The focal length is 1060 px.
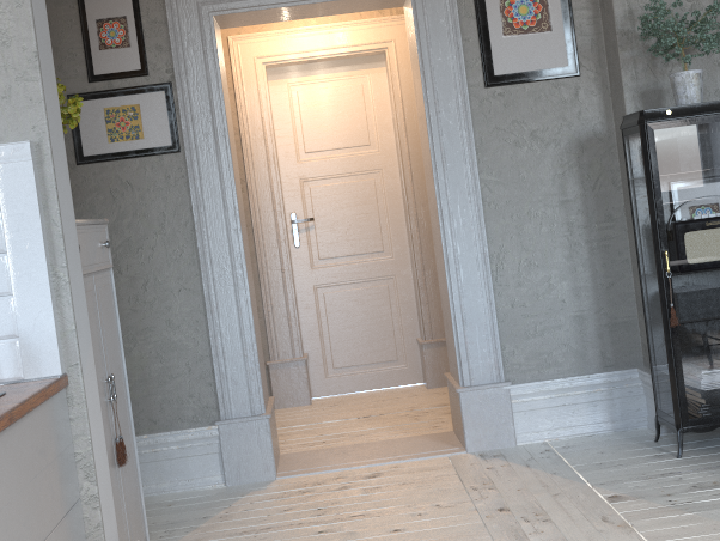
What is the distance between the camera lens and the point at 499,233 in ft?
16.5

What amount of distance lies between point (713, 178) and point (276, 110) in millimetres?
3267

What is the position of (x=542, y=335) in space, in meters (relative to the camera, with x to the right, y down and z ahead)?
(0.87, 0.31, 5.06)

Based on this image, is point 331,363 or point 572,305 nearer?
point 572,305

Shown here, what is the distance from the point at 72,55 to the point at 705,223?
2.93 metres

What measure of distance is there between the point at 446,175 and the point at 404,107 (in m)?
1.89

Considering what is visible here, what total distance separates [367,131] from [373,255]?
0.82m

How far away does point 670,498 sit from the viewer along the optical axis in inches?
155

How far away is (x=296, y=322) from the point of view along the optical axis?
682cm

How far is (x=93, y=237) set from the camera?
3.58m

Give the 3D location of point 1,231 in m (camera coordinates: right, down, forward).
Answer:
(-1.00, -0.11, 2.94)

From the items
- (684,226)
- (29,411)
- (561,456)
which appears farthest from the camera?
(561,456)

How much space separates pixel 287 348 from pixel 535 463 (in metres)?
2.49

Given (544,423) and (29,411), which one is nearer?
(29,411)

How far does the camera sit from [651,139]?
4402 millimetres

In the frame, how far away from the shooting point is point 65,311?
300 centimetres

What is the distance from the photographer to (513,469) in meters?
4.64

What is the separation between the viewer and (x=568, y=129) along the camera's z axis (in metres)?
5.01

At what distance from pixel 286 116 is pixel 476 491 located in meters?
3.32

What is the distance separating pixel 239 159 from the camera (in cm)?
674

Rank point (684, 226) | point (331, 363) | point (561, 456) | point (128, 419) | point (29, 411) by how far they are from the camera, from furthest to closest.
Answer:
point (331, 363) > point (561, 456) > point (684, 226) > point (128, 419) > point (29, 411)

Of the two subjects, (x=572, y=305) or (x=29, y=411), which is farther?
(x=572, y=305)

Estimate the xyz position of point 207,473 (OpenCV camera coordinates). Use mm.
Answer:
(-718, 953, 5016)
